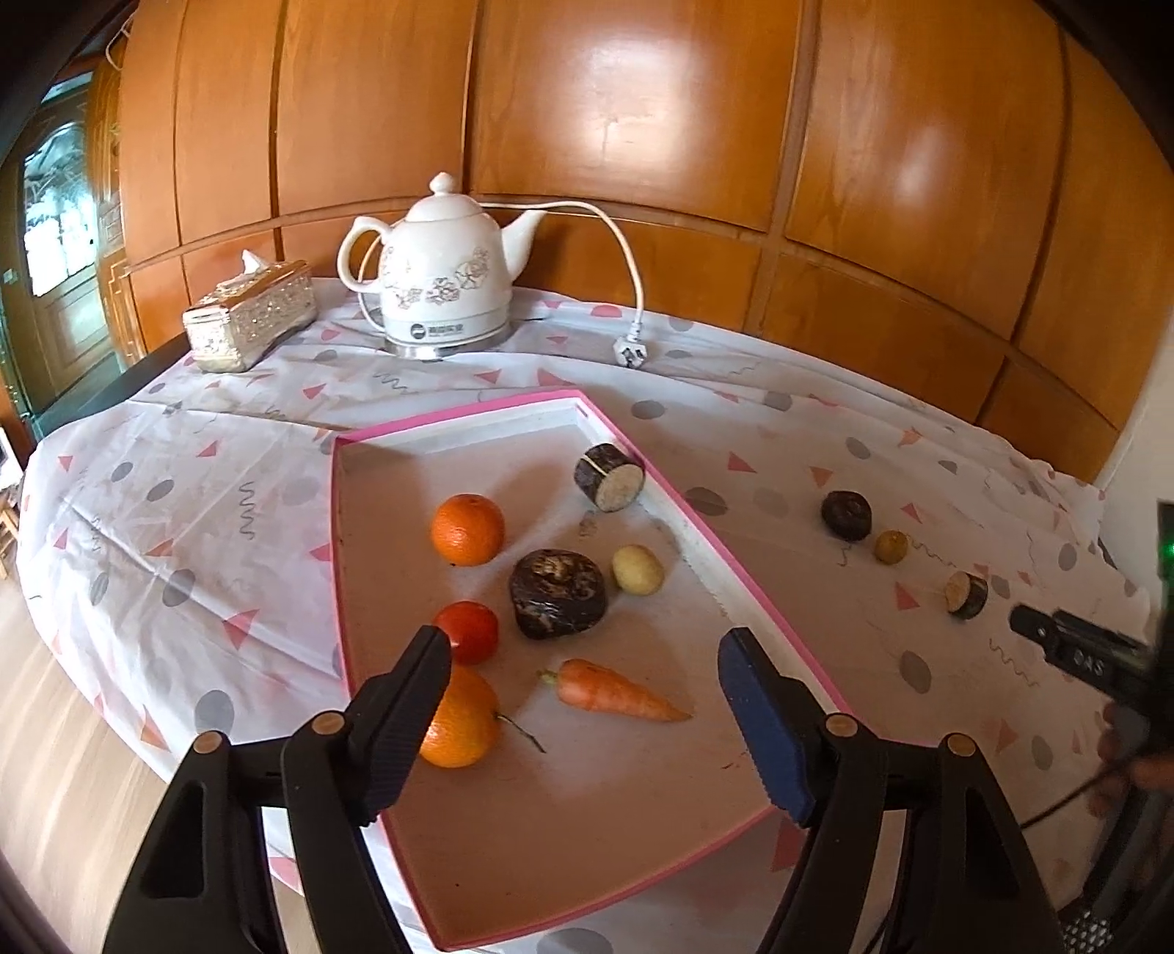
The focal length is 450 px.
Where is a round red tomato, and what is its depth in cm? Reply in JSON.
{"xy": [468, 632], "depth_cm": 18.2}
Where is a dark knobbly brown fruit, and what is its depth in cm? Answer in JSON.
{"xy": [560, 593], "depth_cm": 19.9}
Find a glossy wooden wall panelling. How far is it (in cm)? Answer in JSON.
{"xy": [624, 133], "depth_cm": 36.9}
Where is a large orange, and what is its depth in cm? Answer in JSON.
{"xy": [459, 716], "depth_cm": 14.1}
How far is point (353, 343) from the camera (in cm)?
45.2
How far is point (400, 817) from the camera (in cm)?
13.6
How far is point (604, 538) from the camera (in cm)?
25.9
